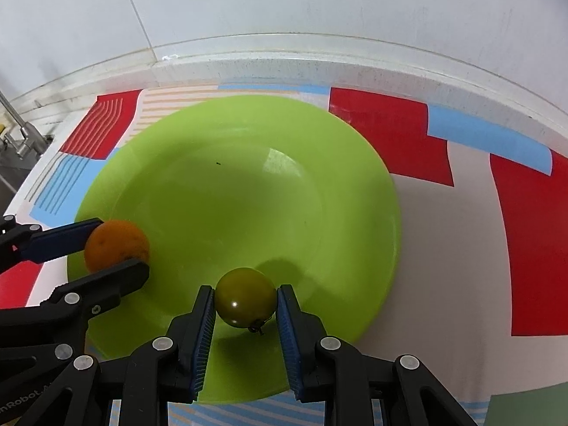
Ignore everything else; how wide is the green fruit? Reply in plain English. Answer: Around 2.7 cm across.
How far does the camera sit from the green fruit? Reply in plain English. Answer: I'd estimate 10.7 cm.
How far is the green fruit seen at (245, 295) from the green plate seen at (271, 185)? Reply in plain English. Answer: That's roughly 8.7 cm.
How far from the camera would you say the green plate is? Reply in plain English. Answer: Approximately 17.3 cm.
